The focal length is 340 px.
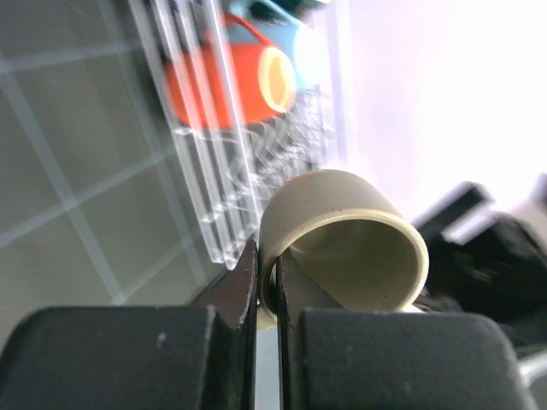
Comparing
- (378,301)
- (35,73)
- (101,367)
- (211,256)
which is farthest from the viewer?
(211,256)

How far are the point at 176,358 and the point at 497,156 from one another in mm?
692

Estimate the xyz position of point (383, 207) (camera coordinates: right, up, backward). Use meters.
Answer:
(0.039, 0.000, -0.119)

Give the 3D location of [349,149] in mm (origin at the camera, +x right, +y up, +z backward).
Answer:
(158, 121, -701)

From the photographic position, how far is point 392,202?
725 mm

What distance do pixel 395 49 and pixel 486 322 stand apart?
62.7 centimetres

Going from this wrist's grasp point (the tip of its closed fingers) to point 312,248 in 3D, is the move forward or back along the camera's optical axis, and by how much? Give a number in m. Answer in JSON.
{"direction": "forward", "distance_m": 0.028}

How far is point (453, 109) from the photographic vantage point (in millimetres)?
576

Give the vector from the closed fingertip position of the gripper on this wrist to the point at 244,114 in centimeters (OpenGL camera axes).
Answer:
(-2.4, 10.5, -16.5)

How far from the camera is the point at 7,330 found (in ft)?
0.81

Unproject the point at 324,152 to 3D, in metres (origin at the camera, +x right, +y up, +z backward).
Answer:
(0.098, 0.107, -0.656)

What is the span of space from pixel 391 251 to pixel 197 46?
0.840 ft

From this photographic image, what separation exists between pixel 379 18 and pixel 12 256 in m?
0.59

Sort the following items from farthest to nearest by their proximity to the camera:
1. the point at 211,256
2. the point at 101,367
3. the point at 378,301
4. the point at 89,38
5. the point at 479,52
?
the point at 479,52 → the point at 211,256 → the point at 89,38 → the point at 378,301 → the point at 101,367

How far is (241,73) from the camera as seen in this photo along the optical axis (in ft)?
0.96

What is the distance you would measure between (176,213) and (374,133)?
0.44 m

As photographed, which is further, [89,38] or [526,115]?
[526,115]

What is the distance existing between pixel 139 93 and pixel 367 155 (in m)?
0.49

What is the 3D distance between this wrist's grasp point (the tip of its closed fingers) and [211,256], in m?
0.31

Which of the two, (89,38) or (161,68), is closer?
(89,38)

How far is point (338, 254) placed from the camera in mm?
174

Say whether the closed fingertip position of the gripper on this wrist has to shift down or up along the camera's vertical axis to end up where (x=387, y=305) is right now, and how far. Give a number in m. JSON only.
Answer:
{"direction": "down", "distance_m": 0.024}

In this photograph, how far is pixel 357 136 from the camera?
2.226ft

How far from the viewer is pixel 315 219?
11.4cm

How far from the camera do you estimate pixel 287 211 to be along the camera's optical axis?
0.13m

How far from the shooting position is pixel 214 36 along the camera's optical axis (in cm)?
25.9

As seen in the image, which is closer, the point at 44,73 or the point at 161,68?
the point at 44,73
